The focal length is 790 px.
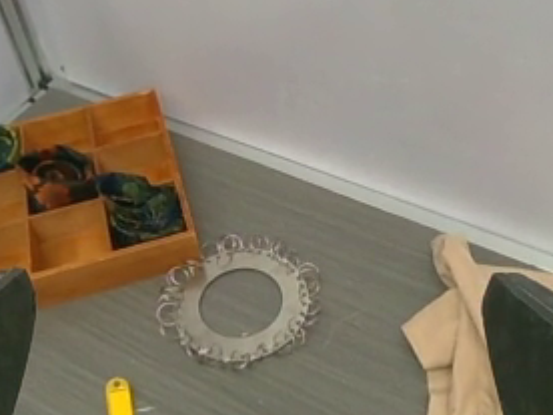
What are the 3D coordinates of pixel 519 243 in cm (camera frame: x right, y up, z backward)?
(25.6, -3.8, -83.3)

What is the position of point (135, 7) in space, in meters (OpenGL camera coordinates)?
(-0.168, 0.238, -0.929)

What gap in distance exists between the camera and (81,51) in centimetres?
105.4

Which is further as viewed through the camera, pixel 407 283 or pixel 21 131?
pixel 21 131

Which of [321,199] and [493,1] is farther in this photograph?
[321,199]

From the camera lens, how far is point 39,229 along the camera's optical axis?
34.29 inches

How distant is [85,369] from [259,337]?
6.88 inches

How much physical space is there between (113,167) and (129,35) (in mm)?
169

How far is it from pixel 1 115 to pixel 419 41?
650 millimetres

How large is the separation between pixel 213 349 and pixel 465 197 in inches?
12.23

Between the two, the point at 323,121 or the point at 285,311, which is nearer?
the point at 285,311

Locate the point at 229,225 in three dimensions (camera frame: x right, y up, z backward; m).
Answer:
(-0.053, -0.020, -0.890)

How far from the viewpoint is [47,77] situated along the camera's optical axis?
44.56 inches

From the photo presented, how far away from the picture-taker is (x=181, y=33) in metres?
0.914

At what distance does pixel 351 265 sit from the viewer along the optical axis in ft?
2.736

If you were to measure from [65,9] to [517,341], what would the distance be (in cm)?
97.3

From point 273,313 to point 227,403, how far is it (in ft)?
0.353

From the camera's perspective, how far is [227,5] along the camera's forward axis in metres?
0.843

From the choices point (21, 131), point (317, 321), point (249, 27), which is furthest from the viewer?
point (21, 131)

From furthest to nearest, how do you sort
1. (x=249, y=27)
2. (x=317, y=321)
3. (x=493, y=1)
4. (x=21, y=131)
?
1. (x=21, y=131)
2. (x=249, y=27)
3. (x=317, y=321)
4. (x=493, y=1)

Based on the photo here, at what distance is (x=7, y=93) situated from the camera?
3.652 feet

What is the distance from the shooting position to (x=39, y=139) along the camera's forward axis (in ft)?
3.192

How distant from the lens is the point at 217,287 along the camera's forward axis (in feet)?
2.732
